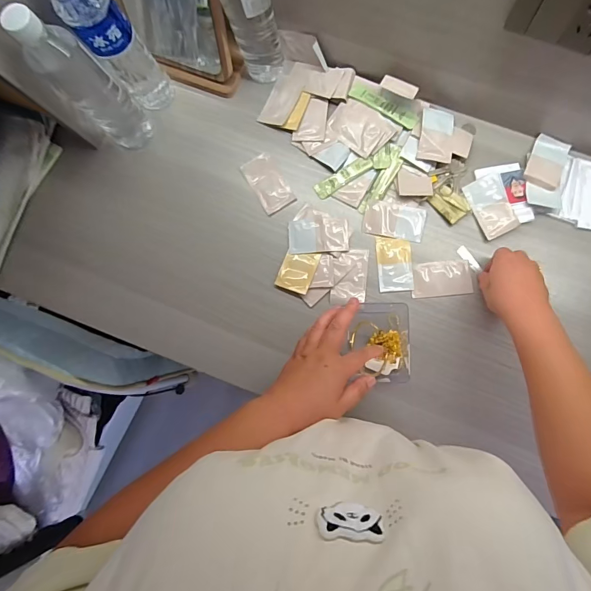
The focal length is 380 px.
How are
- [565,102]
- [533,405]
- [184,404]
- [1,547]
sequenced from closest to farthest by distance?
[533,405], [565,102], [1,547], [184,404]

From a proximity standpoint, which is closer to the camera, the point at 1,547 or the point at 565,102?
the point at 565,102

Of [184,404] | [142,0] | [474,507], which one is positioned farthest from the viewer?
[184,404]

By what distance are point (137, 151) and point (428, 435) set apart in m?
0.609

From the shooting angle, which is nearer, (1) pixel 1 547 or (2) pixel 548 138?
(2) pixel 548 138

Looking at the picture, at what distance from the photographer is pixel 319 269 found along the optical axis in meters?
0.551

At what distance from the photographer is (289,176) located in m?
0.578

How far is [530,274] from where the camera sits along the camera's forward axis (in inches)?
16.92

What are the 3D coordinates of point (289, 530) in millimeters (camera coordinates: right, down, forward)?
(-2, 141, 236)

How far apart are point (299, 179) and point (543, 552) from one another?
508 millimetres

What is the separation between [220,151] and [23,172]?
0.932 ft

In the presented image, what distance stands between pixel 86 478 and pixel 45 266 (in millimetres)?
613

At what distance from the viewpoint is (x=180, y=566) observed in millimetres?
212

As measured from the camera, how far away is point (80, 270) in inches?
24.17

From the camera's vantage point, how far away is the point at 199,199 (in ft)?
1.989

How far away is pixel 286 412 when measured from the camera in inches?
16.01

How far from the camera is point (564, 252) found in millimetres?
500

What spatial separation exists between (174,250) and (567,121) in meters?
0.609

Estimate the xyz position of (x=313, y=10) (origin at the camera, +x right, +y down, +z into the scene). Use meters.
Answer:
(0.027, -0.380, 0.504)

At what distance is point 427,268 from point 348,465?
1.022 ft

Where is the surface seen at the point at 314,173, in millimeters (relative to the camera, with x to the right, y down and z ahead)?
(31, -184, 574)

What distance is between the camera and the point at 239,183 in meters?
0.590

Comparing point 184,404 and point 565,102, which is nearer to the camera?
point 565,102
